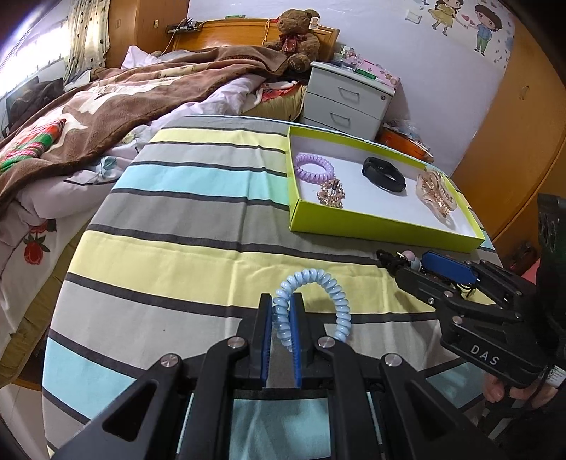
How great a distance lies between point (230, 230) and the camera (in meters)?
0.173

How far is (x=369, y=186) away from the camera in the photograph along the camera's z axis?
0.250 metres

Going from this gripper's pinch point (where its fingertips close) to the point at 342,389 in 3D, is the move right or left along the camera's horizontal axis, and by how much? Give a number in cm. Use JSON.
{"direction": "right", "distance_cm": 2.0}

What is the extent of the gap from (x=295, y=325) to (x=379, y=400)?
48 mm

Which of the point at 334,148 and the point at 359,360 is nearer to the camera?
the point at 359,360

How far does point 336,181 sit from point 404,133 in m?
1.238

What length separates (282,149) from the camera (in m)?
0.266

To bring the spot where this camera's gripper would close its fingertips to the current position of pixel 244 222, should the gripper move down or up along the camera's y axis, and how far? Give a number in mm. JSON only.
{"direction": "up", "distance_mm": 53}

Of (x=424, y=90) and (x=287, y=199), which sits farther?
(x=424, y=90)

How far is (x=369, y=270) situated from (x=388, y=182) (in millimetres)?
137

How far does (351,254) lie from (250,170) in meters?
0.138

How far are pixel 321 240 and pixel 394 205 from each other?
12.4 cm

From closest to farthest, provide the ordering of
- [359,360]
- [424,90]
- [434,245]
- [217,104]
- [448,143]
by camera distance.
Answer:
[359,360], [434,245], [217,104], [424,90], [448,143]

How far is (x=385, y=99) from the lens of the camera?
724 millimetres

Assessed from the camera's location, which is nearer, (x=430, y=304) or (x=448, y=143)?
(x=430, y=304)

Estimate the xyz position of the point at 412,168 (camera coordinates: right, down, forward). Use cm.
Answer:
(21.4, -12.0, 28.9)

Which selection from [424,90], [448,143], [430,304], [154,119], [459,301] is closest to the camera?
[459,301]

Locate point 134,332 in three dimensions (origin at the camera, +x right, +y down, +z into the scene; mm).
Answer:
(-95, 58, 110)

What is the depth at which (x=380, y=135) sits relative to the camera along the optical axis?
1.053m

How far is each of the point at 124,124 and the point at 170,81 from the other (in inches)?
21.46

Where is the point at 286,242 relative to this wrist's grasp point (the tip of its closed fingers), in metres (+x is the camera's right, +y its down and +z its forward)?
(0.005, -0.036, 0.045)

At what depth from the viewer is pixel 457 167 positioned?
1030 mm

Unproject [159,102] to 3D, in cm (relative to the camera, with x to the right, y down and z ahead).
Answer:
(-33.9, -39.8, 44.6)

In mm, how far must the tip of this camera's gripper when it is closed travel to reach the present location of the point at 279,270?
32

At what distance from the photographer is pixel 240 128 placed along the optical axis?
289 millimetres

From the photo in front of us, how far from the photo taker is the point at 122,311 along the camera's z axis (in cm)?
11.6

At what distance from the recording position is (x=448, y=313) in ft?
0.324
